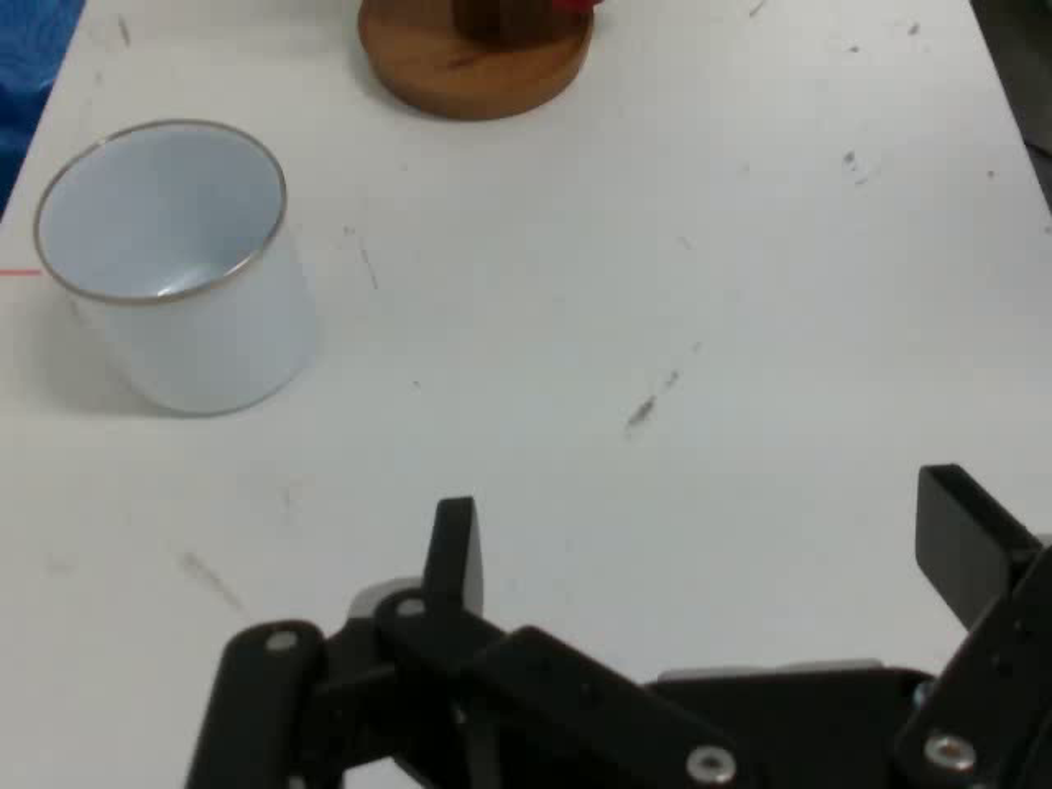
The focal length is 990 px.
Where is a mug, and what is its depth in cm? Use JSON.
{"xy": [178, 272], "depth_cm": 52.0}
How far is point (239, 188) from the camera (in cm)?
48.0
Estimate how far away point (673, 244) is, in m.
0.55
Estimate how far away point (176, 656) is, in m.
0.42
